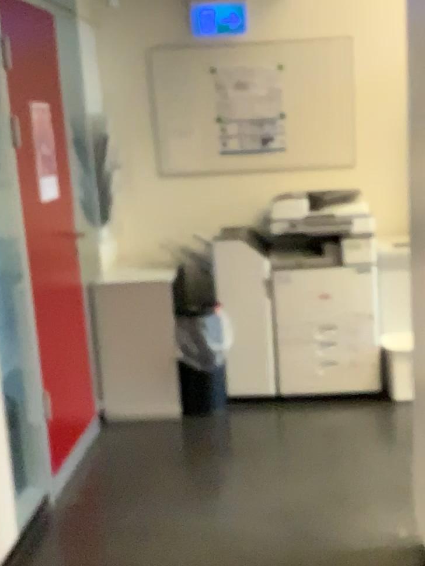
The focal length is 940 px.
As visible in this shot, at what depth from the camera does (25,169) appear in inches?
157

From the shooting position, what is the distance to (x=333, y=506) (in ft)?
12.4

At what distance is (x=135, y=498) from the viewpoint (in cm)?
402

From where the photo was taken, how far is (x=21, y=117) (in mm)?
3980

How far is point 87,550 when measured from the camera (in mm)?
3541

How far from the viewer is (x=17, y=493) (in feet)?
12.4

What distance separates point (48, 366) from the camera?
13.5ft

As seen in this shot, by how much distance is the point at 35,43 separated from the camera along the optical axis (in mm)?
4154
